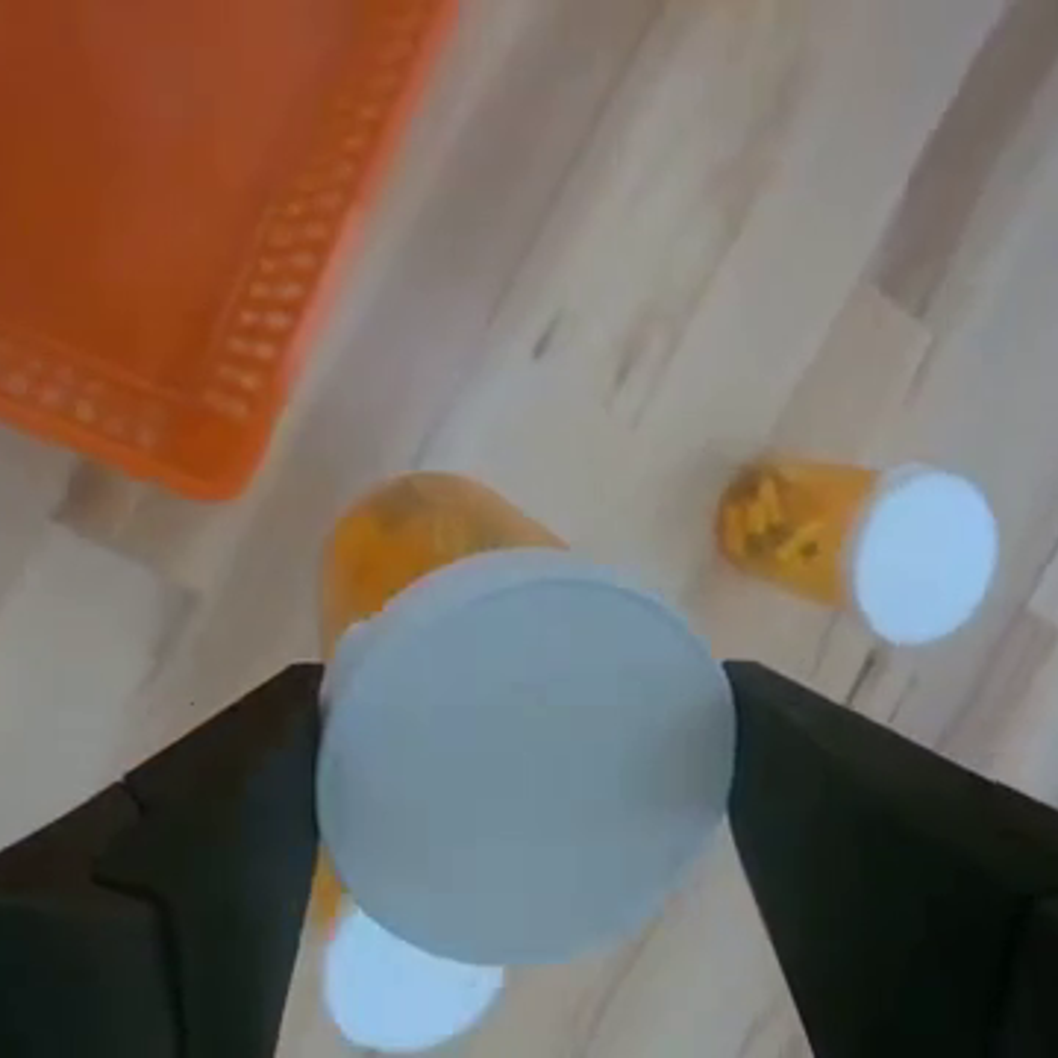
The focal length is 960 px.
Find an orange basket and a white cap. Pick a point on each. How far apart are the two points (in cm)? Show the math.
Orange basket: pixel (27, 195), depth ~ 22.3 cm
White cap: pixel (530, 709), depth ~ 9.4 cm
Offset across the image ~ 14.3 cm
Depth offset = 22.3 - 9.4 = 12.9 cm
Total distance = sqrt(offset across the image**2 + depth offset**2) = sqrt(14.3**2 + 12.9**2) = 19.3 cm
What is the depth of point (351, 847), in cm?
9.4
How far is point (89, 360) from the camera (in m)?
0.233
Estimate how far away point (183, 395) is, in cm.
24.0
